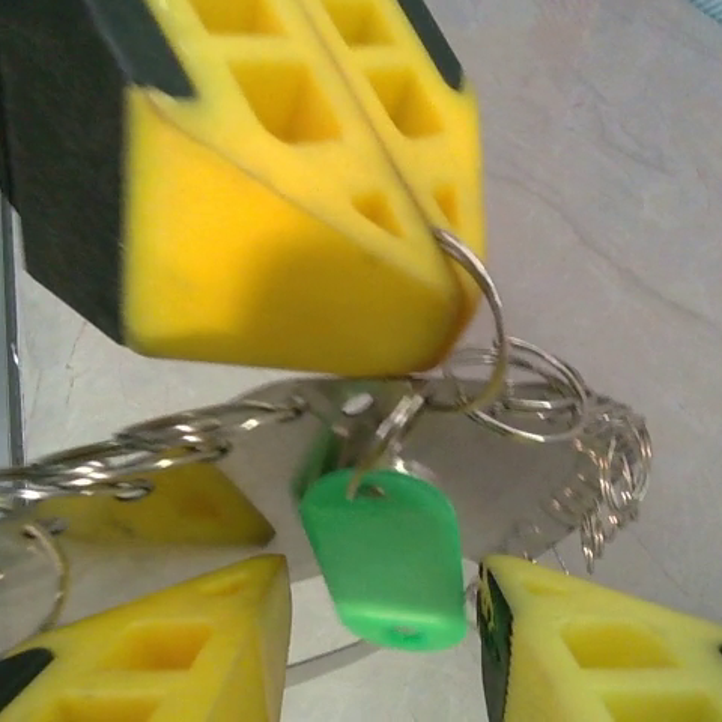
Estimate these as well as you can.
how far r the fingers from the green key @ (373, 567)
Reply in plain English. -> About 0.004 m straight-line.
